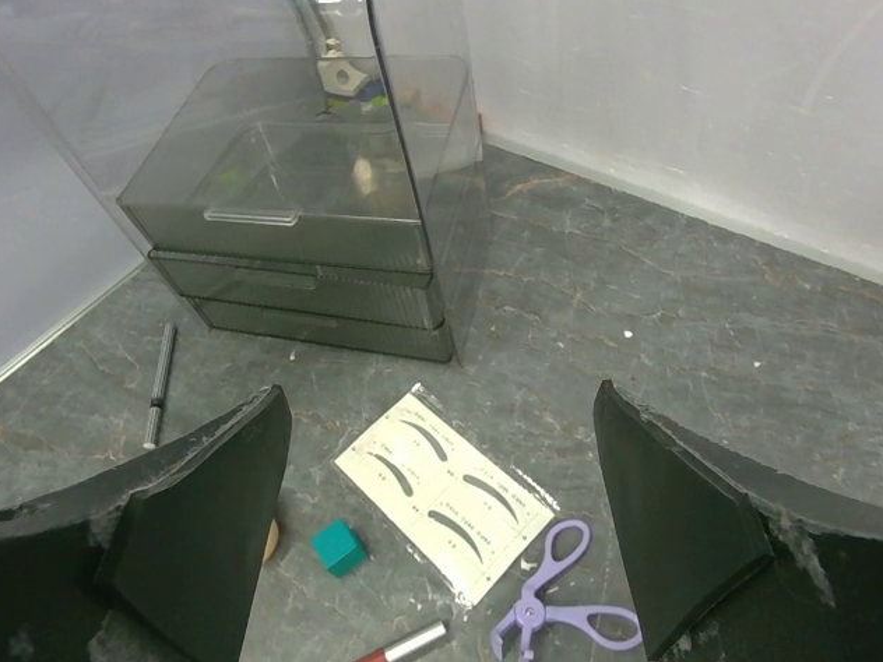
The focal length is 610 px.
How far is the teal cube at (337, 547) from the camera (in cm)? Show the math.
Actual size ~ 3.2 cm
Endpoints: (325, 530), (352, 568)
Apparent size = sqrt((352 - 325)**2 + (568 - 530)**2) = 47 px
Distance = focal length * actual size / apparent size = 610 * 3.2 / 47 = 41.5 cm
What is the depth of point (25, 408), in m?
0.547
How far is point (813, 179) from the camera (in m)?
0.494
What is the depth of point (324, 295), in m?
0.458
